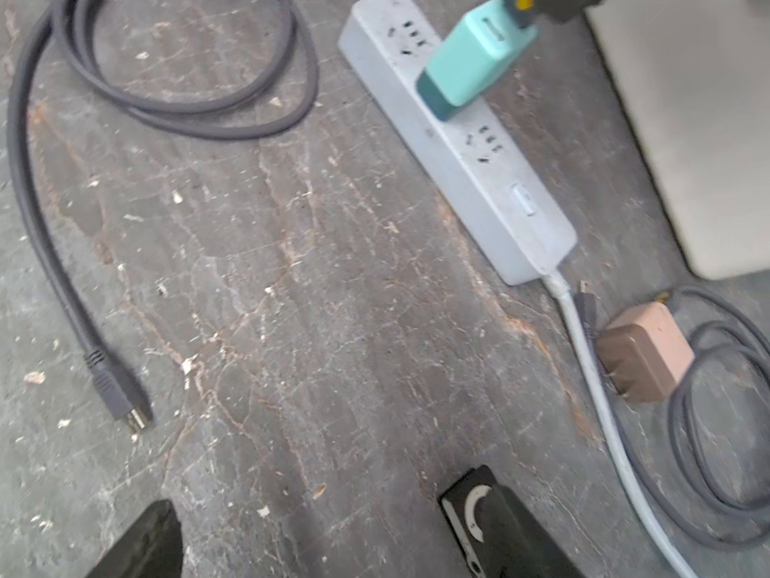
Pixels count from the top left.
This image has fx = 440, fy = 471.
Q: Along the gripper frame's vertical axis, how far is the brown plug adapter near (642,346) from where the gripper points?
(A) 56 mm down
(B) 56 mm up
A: A
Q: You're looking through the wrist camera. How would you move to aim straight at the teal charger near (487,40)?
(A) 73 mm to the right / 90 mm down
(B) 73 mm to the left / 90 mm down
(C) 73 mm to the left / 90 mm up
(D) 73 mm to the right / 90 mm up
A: D
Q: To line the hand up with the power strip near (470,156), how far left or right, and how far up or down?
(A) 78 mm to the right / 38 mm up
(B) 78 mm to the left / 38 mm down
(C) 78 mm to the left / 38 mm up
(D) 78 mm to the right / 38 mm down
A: A
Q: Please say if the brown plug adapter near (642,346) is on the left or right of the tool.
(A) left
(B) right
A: B
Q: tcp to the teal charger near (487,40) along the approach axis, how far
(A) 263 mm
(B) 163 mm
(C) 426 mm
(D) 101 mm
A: B
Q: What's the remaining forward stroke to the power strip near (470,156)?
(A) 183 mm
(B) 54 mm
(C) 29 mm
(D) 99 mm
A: A
